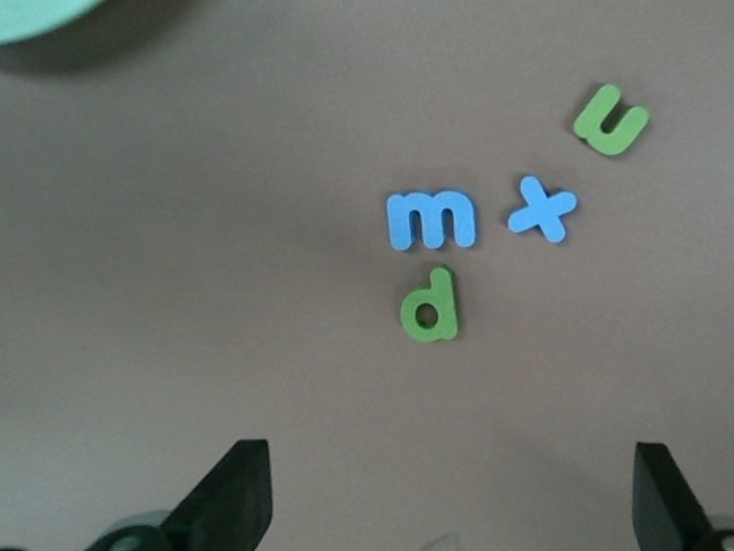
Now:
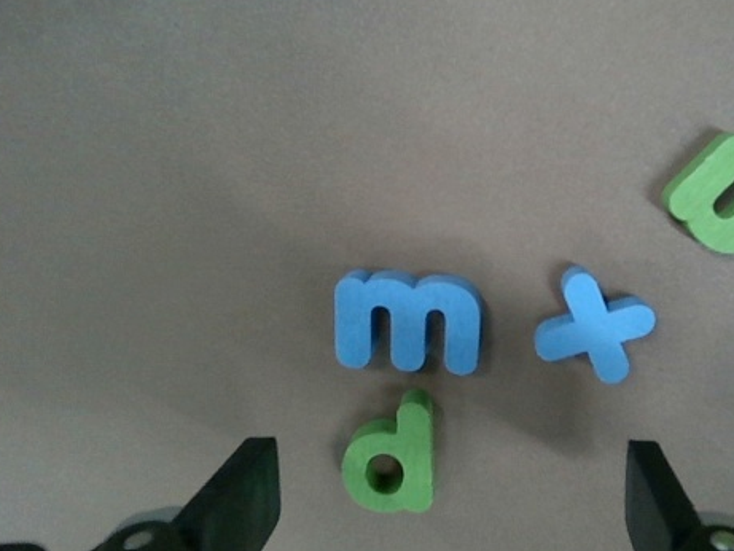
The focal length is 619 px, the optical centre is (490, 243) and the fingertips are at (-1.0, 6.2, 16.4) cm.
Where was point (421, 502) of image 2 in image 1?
[450, 332]
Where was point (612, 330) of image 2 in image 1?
[552, 209]
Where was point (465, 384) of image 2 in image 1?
[469, 252]
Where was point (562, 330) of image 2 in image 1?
[522, 212]
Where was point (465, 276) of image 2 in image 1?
[462, 187]
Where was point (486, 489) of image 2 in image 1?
[491, 320]
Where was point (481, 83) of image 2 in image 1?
[459, 72]
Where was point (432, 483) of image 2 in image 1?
[456, 318]
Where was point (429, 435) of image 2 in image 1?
[451, 288]
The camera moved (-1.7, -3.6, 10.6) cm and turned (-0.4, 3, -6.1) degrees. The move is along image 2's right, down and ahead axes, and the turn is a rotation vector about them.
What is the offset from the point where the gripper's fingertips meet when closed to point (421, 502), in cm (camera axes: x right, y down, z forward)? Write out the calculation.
In image 1: (450, 332)
Lens distortion: small
Corrected for the turn = (450, 332) rotated by (0.4, -3, 6.1) degrees = (408, 322)
Shift in y = 322 - 502 = -180 px
Pixels from centre = 322 - 243 = 79 px
Depth = (focal length * move down - pixels from centre * move ahead) / shift = (619 * (-3.6) - 79 * 10.6) / (-180) = (-2228.4 - 837.4) / (-180) = -3065.8 / (-180) = 17.0 cm
Right of the camera = (x - centre x) * depth / focal length = (421 - 490) * 17.0 / 619 = -1.9 cm
Down from the camera = (y - centre y) * depth / focal length = (502 - 243) * 17.0 / 619 = 7.1 cm
Offset = (right, down, depth) - fingertips = (-1.9, 7.1, 17.0) - (-1.0, 6.2, 16.4) = (-0.9, 0.9, 0.6) cm
Between the fingers? maybe
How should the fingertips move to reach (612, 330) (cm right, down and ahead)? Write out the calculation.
In image 1: (552, 209)
Lens distortion: small
Corrected for the turn = (552, 209) rotated by (0.4, -3, 6.1) degrees = (523, 210)
Shift in y = 210 - 330 = -120 px
Pixels from centre = 210 - 243 = -33 px
Depth = (focal length * move down - pixels from centre * move ahead) / shift = (619 * (-3.6) - (-33) * 10.6) / (-120) = (-2228.4 - (-349.8)) / (-120) = -1878.6 / (-120) = 15.7 cm
Right of the camera = (x - centre x) * depth / focal length = (612 - 490) * 15.7 / 619 = 3.1 cm
Down from the camera = (y - centre y) * depth / focal length = (330 - 243) * 15.7 / 619 = 2.2 cm
Offset = (right, down, depth) - fingertips = (3.1, 2.2, 15.7) - (-1.0, 6.2, 16.4) = (4.1, -4.0, -0.7) cm
Between the fingers? no
